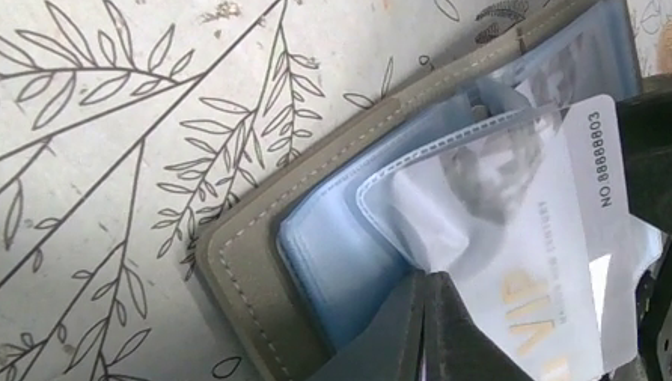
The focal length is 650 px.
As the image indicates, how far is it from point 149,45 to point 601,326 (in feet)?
0.424

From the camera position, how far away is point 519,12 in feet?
0.615

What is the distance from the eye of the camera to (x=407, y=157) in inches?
5.45

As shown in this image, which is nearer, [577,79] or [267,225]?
[267,225]

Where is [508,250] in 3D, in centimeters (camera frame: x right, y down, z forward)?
(4.0, 1.4, 14.7)

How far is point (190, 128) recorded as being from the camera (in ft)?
0.374

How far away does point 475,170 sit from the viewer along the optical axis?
0.467 ft

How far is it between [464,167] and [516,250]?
24 millimetres

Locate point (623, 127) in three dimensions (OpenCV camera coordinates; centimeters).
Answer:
(8.0, -1.8, 17.2)

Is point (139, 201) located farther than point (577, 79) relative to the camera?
No

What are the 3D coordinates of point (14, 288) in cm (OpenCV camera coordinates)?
(-4.4, 1.4, 9.7)

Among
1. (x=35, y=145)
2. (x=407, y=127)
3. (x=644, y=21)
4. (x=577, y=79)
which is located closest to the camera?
(x=35, y=145)

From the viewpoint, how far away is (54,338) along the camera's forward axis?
10.1 cm

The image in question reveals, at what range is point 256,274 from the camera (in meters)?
0.120

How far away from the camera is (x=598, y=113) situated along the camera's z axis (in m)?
0.140

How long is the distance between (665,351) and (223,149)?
260 mm

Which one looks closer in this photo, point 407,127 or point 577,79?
point 407,127

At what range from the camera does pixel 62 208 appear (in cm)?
10.0

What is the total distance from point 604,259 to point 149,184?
0.110 metres

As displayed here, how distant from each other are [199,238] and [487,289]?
6.9cm

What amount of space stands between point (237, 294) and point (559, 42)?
0.110 meters

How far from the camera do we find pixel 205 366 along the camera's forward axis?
0.393 ft

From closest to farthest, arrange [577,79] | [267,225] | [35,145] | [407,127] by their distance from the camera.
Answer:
[35,145] < [267,225] < [407,127] < [577,79]
